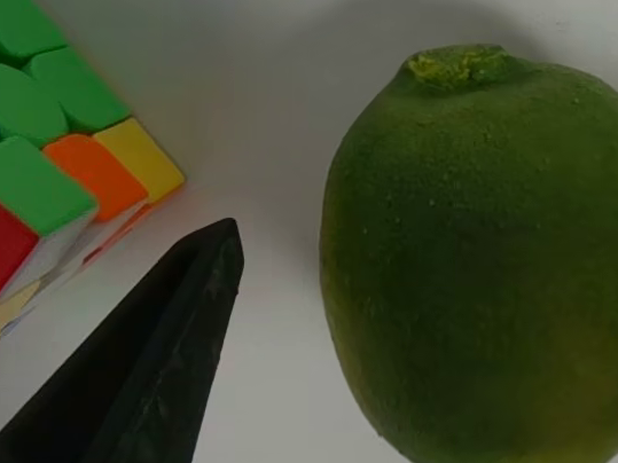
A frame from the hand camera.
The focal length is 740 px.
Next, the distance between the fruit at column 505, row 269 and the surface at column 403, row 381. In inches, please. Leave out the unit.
1.0
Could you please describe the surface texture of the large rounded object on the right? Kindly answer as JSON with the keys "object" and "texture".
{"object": "large green fruit", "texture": "mostly smooth with small speckles"}
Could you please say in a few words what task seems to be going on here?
Reaching for a green fruit
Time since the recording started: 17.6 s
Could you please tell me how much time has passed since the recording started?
17.6 s have passed since the recording started.
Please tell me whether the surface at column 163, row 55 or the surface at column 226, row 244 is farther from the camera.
surface at column 163, row 55
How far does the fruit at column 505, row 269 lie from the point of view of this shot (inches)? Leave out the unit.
4.1
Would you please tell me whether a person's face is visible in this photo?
No, there is no person's face visible in this photo.
